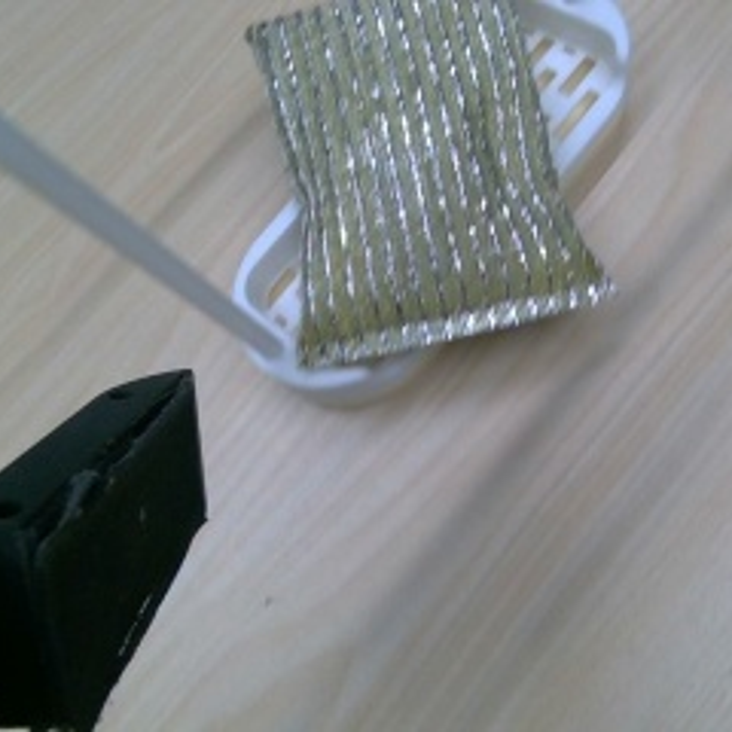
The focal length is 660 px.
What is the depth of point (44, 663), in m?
0.061
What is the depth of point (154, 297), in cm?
24.9
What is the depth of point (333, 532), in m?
0.213
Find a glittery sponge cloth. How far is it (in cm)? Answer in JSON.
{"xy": [449, 257], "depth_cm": 19.6}
